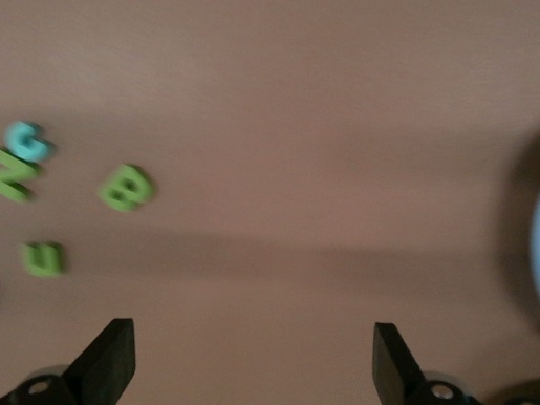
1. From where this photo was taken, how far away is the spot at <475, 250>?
26.8 centimetres
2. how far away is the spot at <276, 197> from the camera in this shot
27.4 centimetres
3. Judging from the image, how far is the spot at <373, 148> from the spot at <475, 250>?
9.7 centimetres
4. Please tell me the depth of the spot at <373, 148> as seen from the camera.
26.1 centimetres
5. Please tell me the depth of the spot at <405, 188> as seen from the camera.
26.5 centimetres
